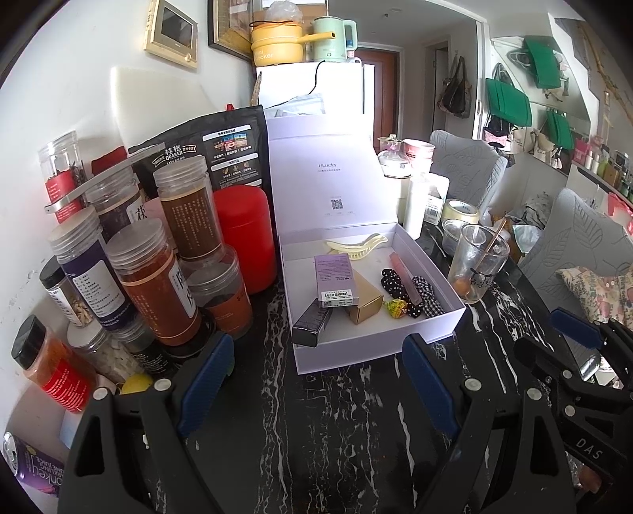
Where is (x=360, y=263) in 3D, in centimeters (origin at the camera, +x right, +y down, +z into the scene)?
(8.0, -0.7, 42.7)

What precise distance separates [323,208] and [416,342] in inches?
13.84

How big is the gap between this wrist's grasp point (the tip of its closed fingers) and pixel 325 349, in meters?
0.129

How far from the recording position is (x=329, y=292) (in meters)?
0.302

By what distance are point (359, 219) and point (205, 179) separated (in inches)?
10.93

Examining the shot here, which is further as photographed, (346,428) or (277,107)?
(277,107)

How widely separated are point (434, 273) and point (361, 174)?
0.784 ft

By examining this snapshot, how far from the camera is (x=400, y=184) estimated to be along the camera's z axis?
461mm

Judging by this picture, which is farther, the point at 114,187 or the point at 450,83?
the point at 450,83

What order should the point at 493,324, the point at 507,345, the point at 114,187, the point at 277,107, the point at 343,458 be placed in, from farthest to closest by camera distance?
the point at 277,107
the point at 493,324
the point at 507,345
the point at 343,458
the point at 114,187

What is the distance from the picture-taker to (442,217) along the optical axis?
1.788 feet

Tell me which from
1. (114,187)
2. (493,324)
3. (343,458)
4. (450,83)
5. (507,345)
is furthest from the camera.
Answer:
(450,83)

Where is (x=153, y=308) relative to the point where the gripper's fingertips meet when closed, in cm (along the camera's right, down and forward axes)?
(-14.2, 0.1, 4.6)

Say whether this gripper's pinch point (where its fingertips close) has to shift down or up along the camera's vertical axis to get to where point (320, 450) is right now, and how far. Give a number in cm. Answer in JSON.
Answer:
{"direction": "down", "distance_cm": 15.4}

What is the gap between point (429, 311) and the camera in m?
0.314

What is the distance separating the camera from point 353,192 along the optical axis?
43.4 cm

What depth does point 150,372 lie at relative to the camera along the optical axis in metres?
0.228

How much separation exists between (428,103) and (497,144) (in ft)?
4.958

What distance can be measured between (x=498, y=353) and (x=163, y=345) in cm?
43.4

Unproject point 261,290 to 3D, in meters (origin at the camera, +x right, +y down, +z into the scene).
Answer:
(-0.085, 0.036, 0.379)

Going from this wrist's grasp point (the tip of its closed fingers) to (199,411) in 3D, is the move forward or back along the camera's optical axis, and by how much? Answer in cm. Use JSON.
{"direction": "back", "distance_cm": 6.0}

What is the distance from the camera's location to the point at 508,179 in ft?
5.259

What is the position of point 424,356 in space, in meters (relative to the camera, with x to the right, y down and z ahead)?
(0.046, 0.037, 0.090)

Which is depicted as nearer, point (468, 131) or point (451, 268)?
point (451, 268)

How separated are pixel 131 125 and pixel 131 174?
0.209m

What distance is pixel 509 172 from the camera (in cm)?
155.7

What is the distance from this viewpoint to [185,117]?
0.419 meters
